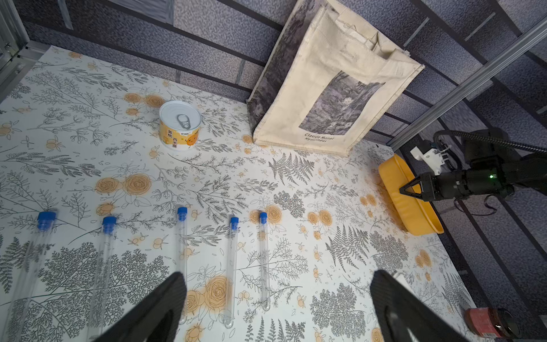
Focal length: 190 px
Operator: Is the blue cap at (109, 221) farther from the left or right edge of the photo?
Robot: right
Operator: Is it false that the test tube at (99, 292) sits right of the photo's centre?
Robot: yes
